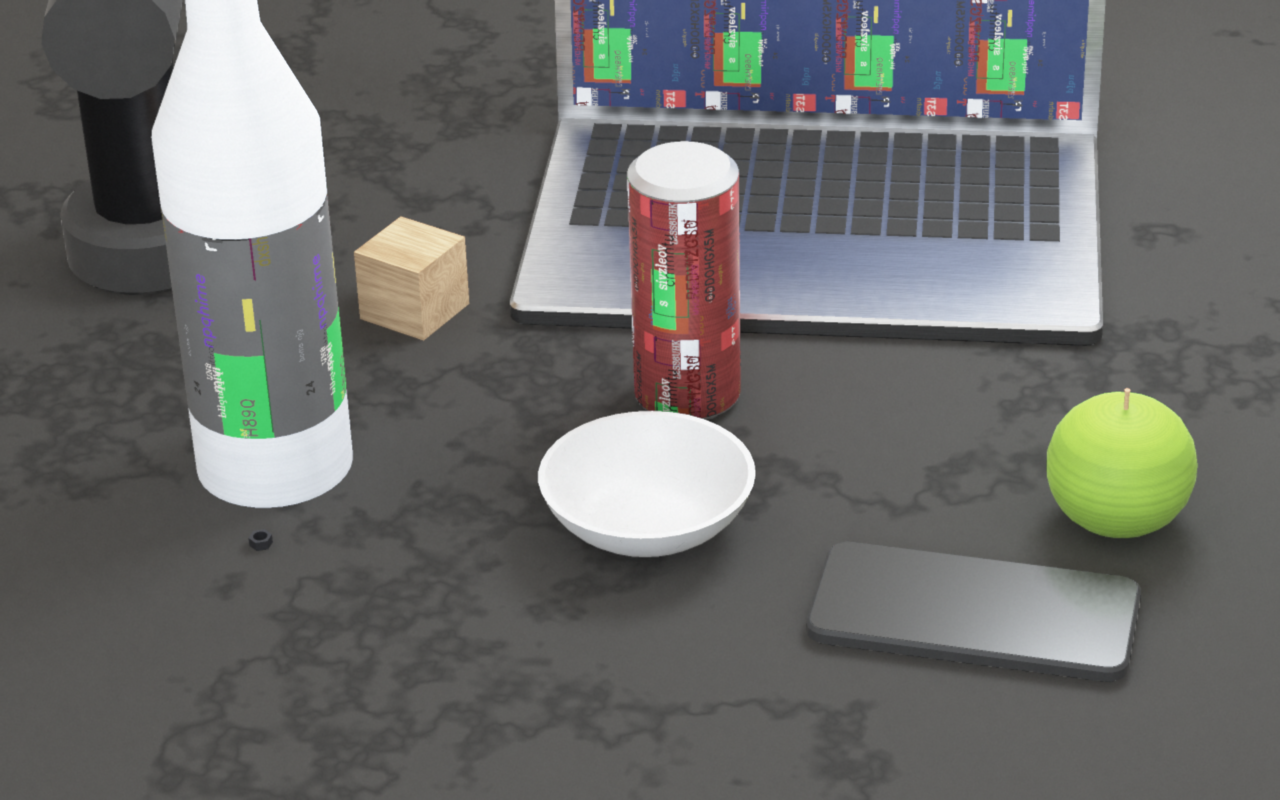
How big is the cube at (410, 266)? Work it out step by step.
Physical size ≈ 6.5 cm
Endpoints: (407, 219), (415, 337)
Size in pixels = √((415 − 407)² + (337 − 219)²) = 118 px
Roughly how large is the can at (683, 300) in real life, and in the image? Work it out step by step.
Physical size ≈ 13.5 cm
Endpoints: (682, 142), (685, 414)
Size in pixels = √((685 − 682)² + (414 − 142)²) = 272 px
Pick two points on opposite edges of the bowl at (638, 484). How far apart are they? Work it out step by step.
Physical size ≈ 9.9 cm
Endpoints: (539, 484), (752, 484)
Size in pixels = 752 − 539 = 213 px
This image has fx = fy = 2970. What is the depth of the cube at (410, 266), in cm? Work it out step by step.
Distance from the camera = focal length × physical size / size in pixels = 2970 × 6.5 / 118 = 163.6 cm
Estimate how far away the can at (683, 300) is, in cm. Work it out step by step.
Distance from the camera = focal length × physical size / size in pixels = 2970 × 13.5 / 272 = 147.4 cm
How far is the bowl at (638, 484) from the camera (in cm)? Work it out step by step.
Distance from the camera = focal length × physical size / size in pixels = 2970 × 9.9 / 213 = 138.0 cm
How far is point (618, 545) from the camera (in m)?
1.35
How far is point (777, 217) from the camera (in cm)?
160.9
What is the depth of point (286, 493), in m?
1.42
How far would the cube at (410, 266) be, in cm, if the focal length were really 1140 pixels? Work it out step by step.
Distance from the camera = focal length × physical size / size in pixels = 1140 × 6.5 / 118 = 62.8 cm
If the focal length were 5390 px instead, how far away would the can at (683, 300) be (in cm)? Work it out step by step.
Distance from the camera = focal length × physical size / size in pixels = 5390 × 13.5 / 272 = 267.5 cm
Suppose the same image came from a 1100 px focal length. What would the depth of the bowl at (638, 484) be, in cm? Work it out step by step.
Distance from the camera = focal length × physical size / size in pixels = 1100 × 9.9 / 213 = 51.1 cm
